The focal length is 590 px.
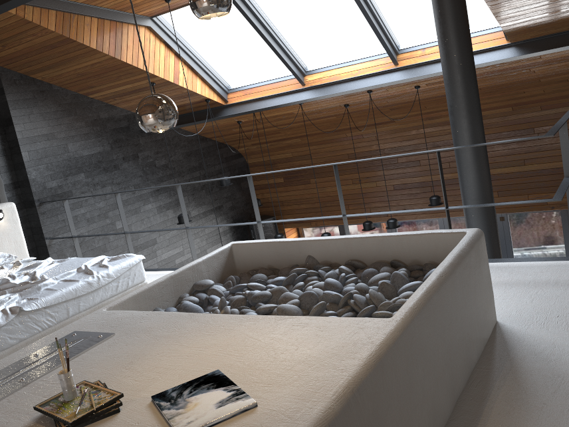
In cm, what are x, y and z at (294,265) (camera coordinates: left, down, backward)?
(-7, 36, -404)

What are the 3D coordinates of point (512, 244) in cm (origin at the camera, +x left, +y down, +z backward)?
(-369, 50, -957)

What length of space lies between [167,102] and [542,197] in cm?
792

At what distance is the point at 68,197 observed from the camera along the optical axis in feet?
25.5

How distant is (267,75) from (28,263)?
436 centimetres

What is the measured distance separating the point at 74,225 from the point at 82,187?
0.86 meters

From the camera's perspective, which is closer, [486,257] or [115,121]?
[486,257]

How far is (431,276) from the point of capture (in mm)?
2768

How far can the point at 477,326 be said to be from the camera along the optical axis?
3.14 meters

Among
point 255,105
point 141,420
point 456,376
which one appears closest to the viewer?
point 141,420

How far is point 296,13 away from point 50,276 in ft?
14.1

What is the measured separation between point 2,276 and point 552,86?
22.5 ft

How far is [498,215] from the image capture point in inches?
376

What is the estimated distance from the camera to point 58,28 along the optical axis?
6171mm

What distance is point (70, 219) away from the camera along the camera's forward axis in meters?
7.24

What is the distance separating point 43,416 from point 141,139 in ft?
23.6

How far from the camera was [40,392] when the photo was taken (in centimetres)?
234

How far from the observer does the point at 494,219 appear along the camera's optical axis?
5360 mm

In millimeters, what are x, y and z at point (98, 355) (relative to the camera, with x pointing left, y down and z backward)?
(826, 629, -2620)

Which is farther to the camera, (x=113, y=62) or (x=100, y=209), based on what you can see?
(x=100, y=209)

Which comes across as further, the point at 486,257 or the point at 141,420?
the point at 486,257

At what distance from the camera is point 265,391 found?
1.97 metres

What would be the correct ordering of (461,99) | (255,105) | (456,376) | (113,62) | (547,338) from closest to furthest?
(456,376) → (547,338) → (461,99) → (113,62) → (255,105)
